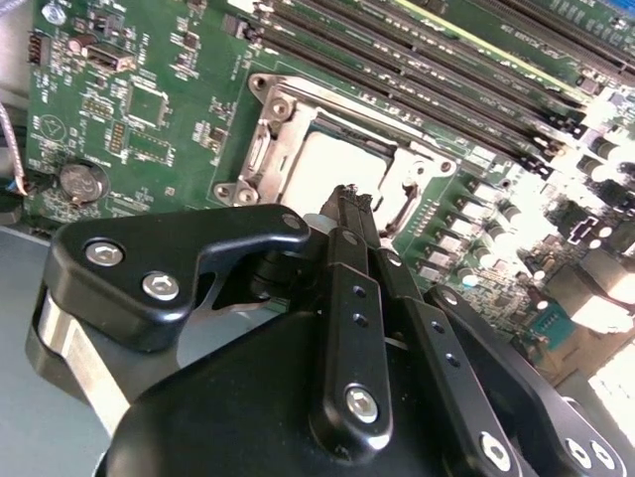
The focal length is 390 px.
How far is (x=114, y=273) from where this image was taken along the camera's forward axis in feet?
0.235

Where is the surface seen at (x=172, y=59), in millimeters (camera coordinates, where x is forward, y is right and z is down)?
(167, -62, -76)

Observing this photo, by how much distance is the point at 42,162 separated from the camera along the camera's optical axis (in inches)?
7.63

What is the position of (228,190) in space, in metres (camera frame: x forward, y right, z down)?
(0.196, -0.044, -0.023)

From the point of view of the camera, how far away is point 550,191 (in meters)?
0.192

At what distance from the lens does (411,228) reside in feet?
0.671

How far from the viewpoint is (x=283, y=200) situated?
190 millimetres

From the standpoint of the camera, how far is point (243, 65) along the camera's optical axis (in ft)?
0.550

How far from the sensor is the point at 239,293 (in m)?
0.111

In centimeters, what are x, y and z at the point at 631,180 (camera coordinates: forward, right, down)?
(18.7, 15.2, -2.7)

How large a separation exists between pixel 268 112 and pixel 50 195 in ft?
0.413

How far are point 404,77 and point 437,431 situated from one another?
139 mm

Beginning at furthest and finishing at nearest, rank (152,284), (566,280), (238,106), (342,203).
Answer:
1. (566,280)
2. (238,106)
3. (342,203)
4. (152,284)

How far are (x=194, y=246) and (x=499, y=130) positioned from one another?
148 mm

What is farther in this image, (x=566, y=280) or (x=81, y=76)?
(x=566, y=280)

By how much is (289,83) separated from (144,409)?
145 millimetres

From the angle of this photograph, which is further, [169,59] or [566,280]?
[566,280]

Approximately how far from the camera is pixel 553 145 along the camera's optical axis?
0.546 feet

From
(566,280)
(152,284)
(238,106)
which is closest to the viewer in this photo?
(152,284)

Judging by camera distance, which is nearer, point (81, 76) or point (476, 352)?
point (476, 352)

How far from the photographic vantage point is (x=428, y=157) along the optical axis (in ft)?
0.596

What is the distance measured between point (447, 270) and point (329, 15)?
14.1cm

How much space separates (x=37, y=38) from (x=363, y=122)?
0.463 feet
